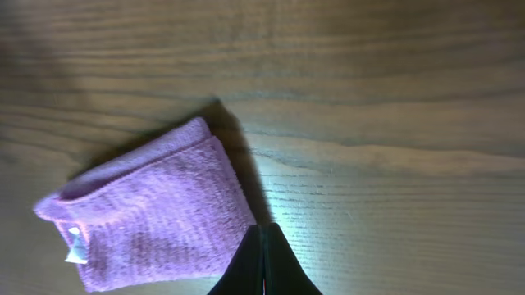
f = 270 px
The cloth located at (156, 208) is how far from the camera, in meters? 0.183 m.
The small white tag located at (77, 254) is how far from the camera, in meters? 0.211 m.
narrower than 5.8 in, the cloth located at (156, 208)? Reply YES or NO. YES
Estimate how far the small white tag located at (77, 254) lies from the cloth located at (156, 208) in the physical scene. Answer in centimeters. Best guess: 9.1 cm.
